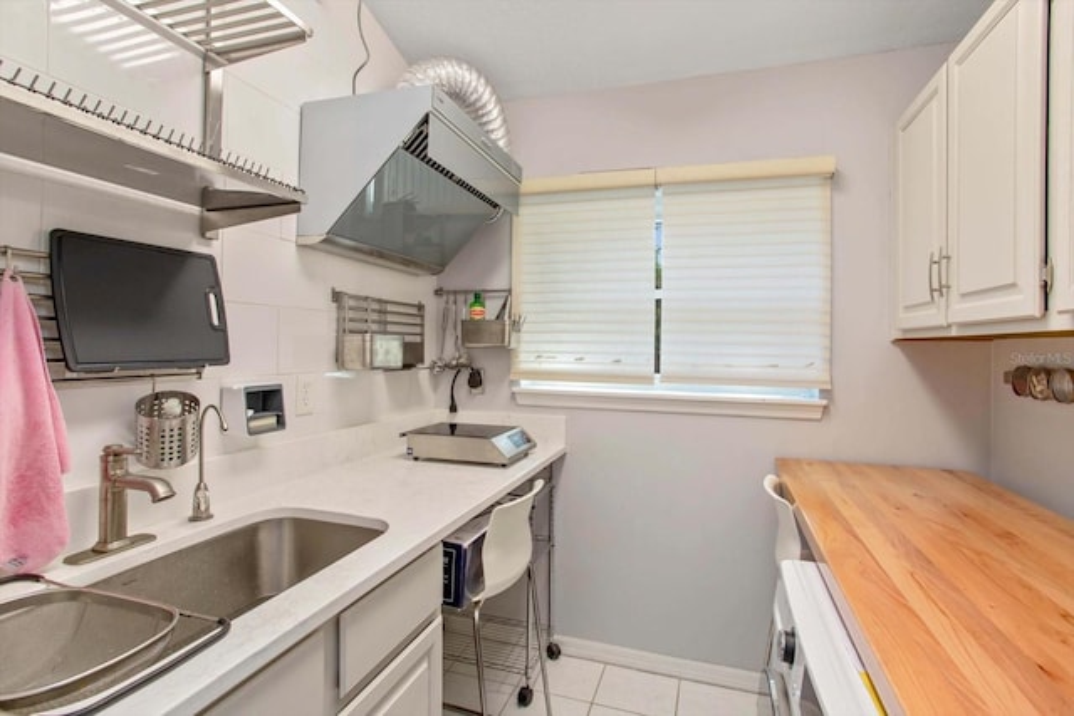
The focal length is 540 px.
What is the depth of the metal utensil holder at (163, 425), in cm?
114.9
